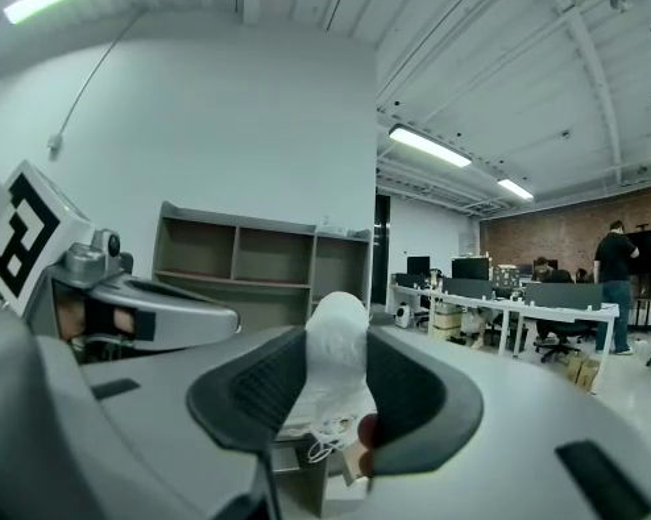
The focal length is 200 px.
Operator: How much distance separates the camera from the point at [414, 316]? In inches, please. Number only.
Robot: 144.6
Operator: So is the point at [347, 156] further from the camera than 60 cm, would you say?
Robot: Yes.
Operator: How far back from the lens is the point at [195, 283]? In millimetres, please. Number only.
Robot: 771
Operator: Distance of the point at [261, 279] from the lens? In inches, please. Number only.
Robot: 33.3
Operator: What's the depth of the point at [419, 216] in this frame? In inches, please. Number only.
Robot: 162.5
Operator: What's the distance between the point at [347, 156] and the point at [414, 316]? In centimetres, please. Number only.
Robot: 359.5
